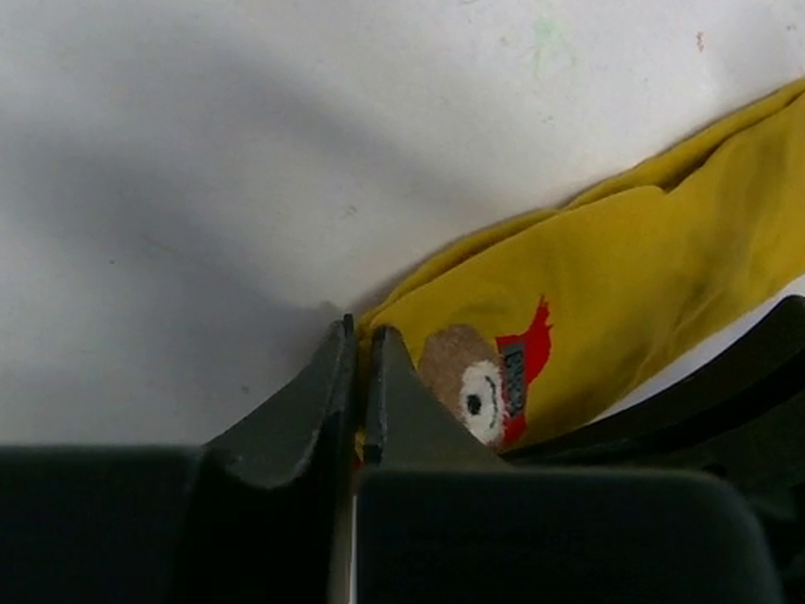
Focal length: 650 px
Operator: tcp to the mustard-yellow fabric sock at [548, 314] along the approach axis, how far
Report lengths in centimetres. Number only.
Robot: 2.5
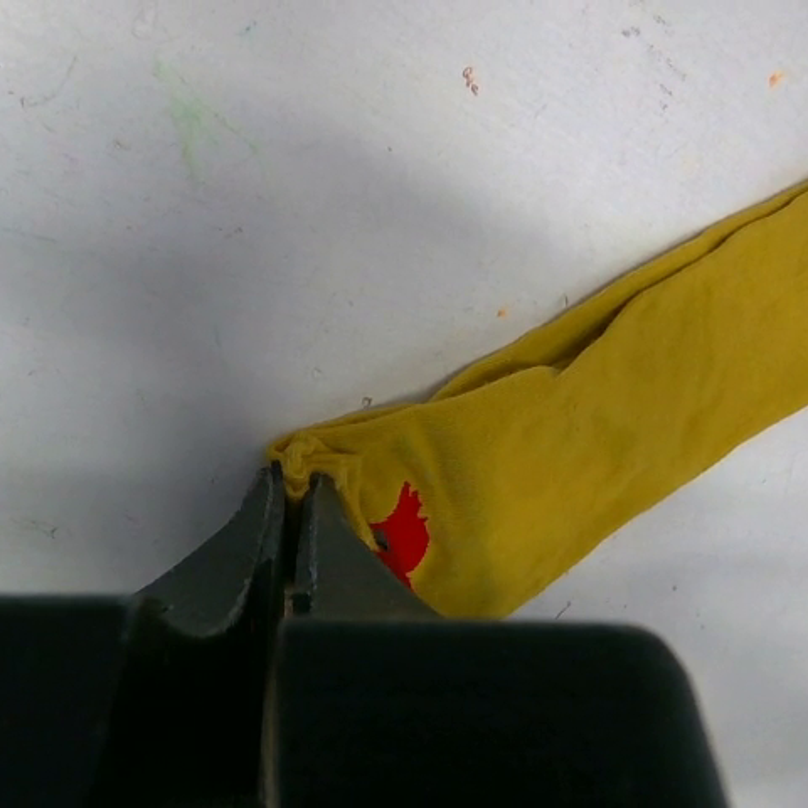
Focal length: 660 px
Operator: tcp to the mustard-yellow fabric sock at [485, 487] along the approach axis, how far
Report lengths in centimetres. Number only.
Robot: 1.4
